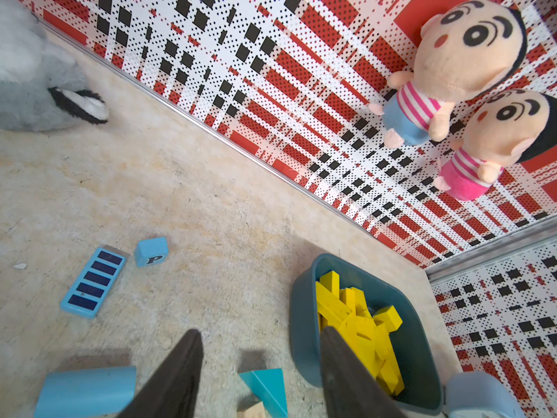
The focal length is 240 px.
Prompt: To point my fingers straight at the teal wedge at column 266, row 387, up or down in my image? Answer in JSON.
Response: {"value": "down"}

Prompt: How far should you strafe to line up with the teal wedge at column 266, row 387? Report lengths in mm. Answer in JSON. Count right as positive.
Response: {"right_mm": 6}

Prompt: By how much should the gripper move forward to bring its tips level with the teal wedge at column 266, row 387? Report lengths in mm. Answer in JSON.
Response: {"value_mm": 76}

